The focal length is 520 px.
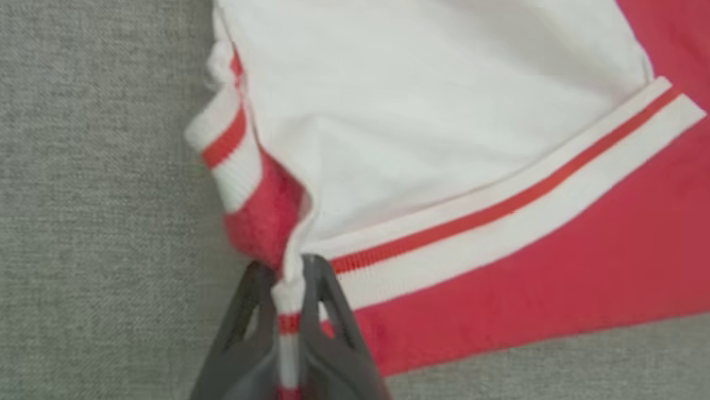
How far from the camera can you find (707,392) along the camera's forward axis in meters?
0.181

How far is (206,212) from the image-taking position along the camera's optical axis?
0.131 metres

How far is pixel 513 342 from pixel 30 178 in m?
0.139

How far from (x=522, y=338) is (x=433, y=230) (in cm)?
4.5

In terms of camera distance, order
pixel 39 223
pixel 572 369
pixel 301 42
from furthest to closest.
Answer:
pixel 572 369, pixel 301 42, pixel 39 223

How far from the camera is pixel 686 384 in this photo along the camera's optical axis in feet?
0.584

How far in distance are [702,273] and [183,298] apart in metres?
0.163

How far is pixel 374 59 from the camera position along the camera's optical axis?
0.489ft

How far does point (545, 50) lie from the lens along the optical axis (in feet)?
0.536

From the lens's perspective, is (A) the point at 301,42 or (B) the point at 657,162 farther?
(B) the point at 657,162

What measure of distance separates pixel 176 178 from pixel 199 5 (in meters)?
0.048

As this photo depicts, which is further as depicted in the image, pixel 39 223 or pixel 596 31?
pixel 596 31

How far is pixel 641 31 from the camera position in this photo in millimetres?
187

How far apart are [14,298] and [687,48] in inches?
8.73

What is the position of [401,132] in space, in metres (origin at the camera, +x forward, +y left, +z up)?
(0.146, -0.012, 0.018)

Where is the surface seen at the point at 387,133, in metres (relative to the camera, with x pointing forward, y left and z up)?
(0.144, -0.008, 0.018)

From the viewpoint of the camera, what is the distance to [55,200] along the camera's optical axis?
0.387 feet

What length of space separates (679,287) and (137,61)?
0.582 feet

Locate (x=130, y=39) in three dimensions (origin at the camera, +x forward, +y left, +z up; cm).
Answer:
(13.1, 5.9, 4.3)

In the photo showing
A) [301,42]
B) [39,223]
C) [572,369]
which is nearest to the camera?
[39,223]

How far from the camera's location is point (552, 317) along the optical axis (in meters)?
0.161

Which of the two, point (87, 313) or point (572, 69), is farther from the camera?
point (572, 69)

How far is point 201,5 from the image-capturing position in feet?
0.459
